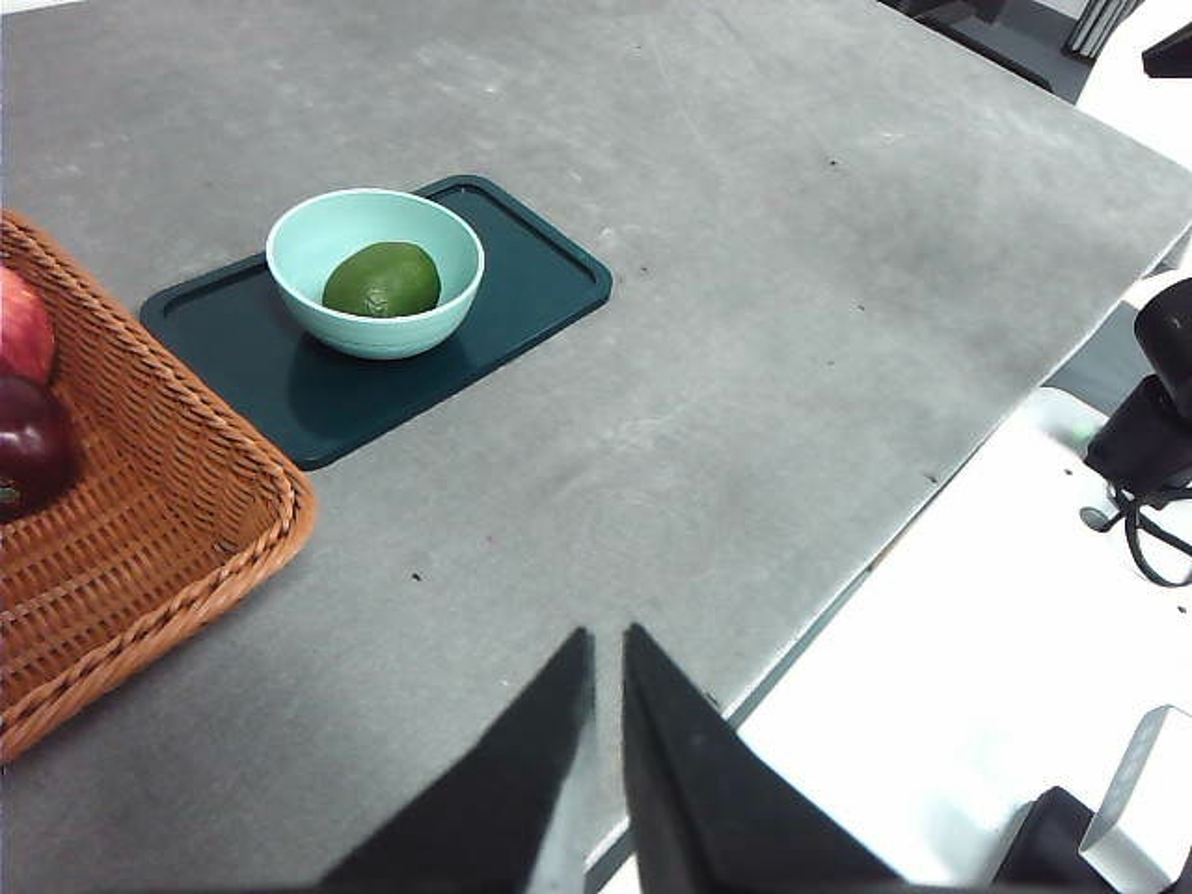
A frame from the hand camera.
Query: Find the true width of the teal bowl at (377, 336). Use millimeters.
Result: 118 mm
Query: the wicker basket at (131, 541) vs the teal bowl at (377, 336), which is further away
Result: The teal bowl
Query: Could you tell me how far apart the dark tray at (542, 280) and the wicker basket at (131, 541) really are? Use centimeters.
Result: 30.0 cm
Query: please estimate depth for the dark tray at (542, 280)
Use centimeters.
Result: 58.1 cm
